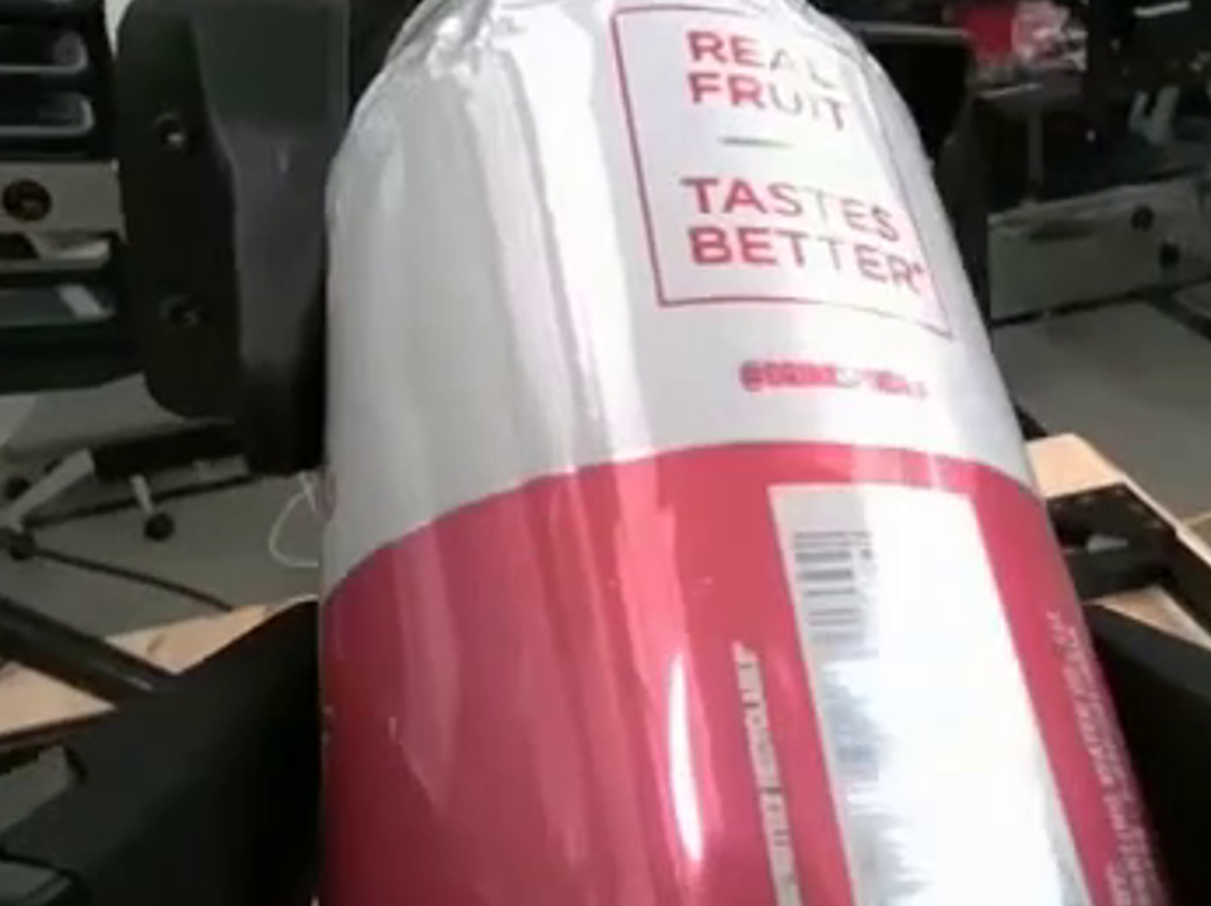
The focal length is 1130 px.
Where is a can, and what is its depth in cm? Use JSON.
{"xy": [743, 841], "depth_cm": 6.5}
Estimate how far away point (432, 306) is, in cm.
8.7
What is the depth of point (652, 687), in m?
0.069
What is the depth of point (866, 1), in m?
2.749
